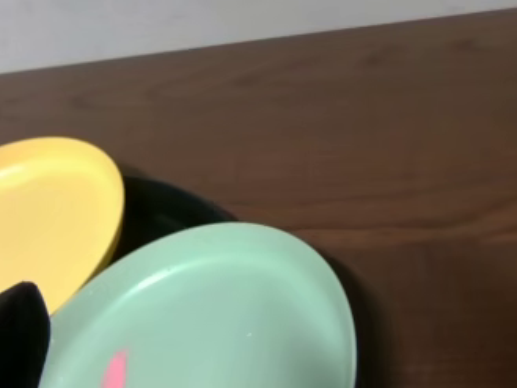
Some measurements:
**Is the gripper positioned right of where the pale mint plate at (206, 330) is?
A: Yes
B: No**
A

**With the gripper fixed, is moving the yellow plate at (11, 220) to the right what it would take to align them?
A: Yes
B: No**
A

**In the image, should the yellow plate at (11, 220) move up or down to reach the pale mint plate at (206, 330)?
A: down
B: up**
A

